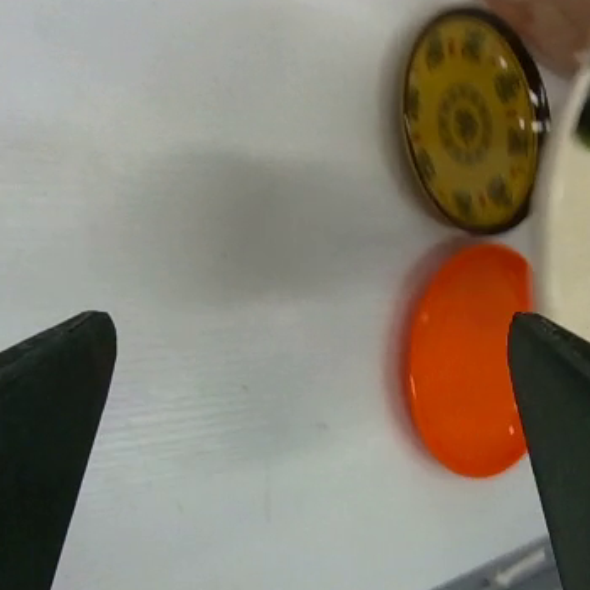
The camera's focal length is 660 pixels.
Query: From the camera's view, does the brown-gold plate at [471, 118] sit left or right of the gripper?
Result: right
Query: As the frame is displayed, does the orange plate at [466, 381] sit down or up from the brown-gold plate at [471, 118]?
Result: down
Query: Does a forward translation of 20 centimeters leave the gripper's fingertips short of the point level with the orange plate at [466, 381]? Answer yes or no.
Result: no
